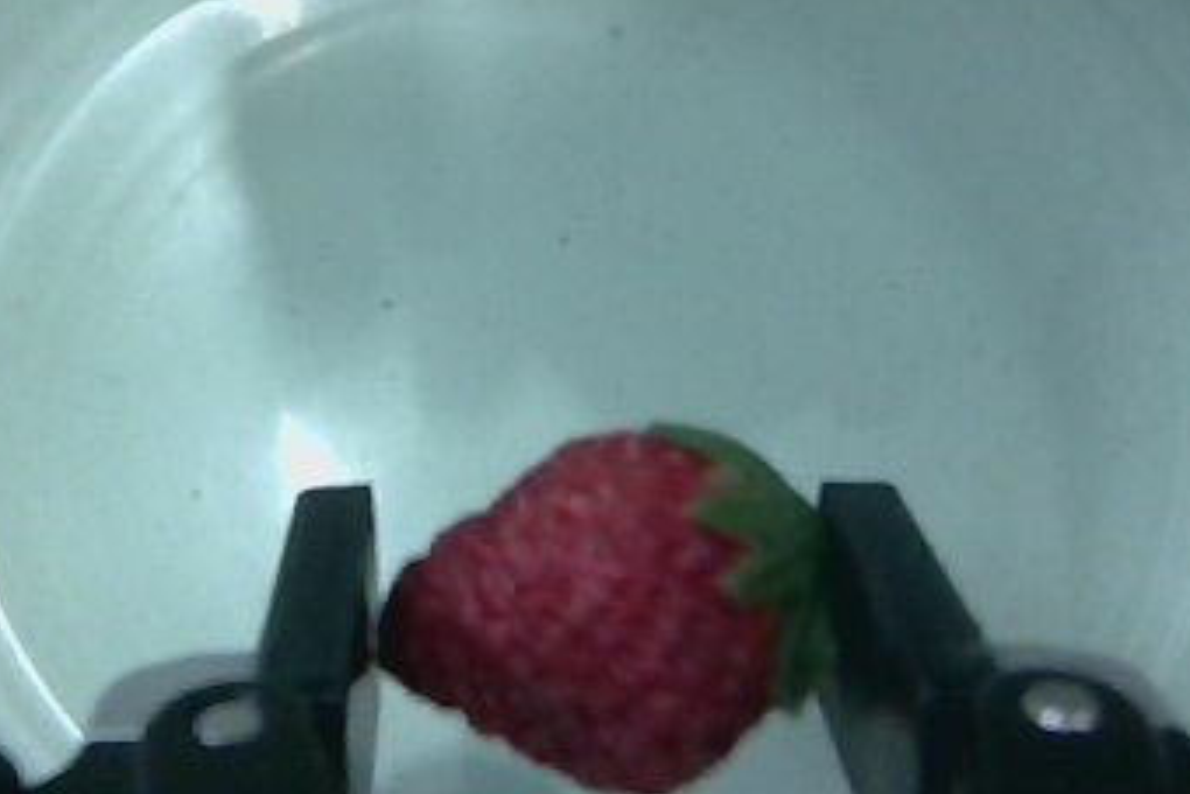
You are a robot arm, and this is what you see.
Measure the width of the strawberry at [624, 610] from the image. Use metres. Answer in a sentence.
To fit around the strawberry at [624, 610], the fingers should spread 0.034 metres.

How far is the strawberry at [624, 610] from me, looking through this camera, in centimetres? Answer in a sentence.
In this image, the depth of the strawberry at [624, 610] is roughly 13.4 centimetres.

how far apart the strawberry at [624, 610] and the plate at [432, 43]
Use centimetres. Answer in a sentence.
The vector from the strawberry at [624, 610] to the plate at [432, 43] has a length of 6.6 centimetres.

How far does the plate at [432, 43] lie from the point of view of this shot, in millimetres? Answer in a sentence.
The plate at [432, 43] lies at roughly 174 millimetres from the camera.

